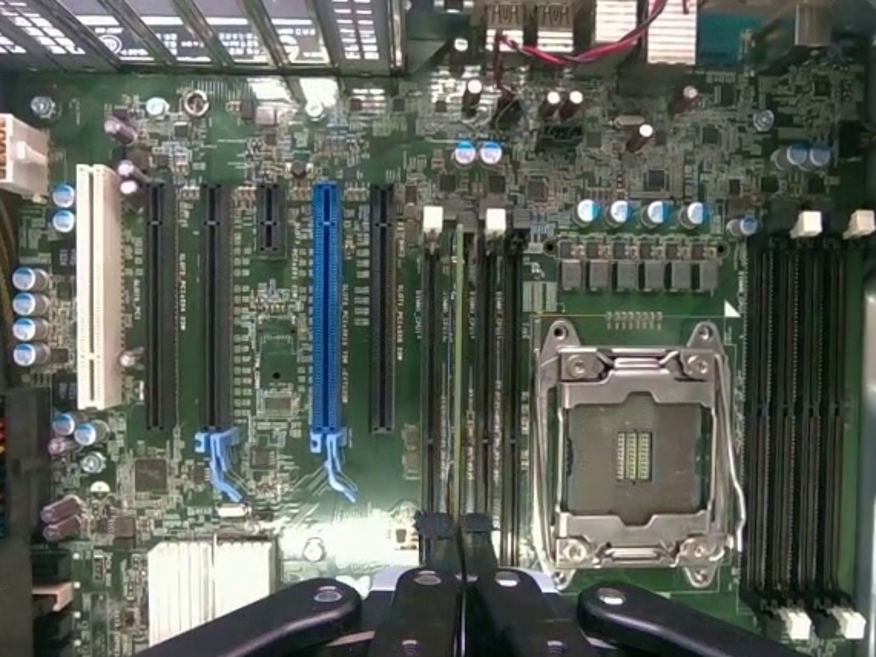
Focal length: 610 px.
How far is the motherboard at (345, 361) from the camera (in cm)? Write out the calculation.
Real span ≈ 31.6 cm
Edges: (26, 366), (858, 354)
Span in the image = √((858 - 26)² + (366 - 354)²) = 832 px
Depth = focal length × real span / span in the image = 610 × 31.6 / 832 = 23.2 cm
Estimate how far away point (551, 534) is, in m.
0.23
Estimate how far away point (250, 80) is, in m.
0.22
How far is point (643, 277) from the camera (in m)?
0.23
